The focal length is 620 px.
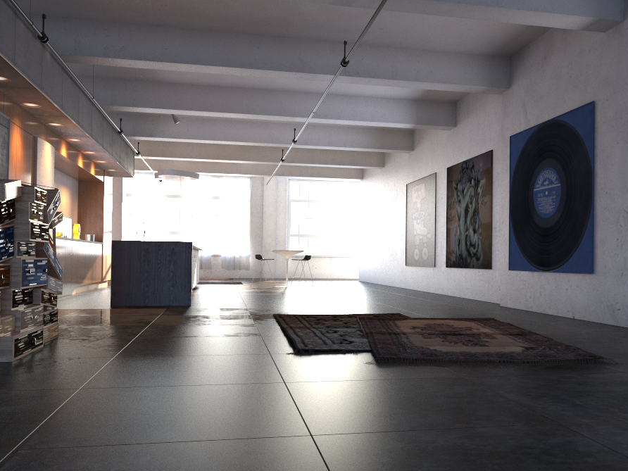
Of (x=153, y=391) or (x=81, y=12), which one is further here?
(x=81, y=12)

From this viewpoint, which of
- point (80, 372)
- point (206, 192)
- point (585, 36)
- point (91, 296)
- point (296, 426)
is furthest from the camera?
point (206, 192)

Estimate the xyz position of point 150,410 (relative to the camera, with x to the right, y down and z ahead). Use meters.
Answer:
(-0.76, 0.82, 2.96)

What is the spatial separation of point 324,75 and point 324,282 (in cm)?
1078

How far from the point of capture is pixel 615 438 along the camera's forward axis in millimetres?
2439

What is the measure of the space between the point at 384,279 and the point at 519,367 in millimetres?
13941

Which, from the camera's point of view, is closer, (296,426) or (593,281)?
(296,426)

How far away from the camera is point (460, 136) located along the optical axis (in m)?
12.4

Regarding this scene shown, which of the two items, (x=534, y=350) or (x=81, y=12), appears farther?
(x=81, y=12)

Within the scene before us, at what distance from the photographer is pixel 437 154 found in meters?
13.7

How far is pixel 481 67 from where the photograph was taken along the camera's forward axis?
9709 mm

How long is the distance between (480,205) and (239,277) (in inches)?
528

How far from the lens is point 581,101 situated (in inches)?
304

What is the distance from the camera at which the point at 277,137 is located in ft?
49.4

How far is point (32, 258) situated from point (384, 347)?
9.25ft

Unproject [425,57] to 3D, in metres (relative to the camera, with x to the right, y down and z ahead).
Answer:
(1.72, -2.75, 9.58)

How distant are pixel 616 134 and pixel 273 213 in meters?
17.1

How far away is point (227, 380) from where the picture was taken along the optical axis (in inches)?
144

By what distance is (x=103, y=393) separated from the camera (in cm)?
332

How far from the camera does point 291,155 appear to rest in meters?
18.0

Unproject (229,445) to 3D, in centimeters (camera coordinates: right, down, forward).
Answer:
(-32, 80, 239)

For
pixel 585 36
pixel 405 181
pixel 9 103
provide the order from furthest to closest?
1. pixel 405 181
2. pixel 9 103
3. pixel 585 36

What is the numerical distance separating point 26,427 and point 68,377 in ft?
3.79
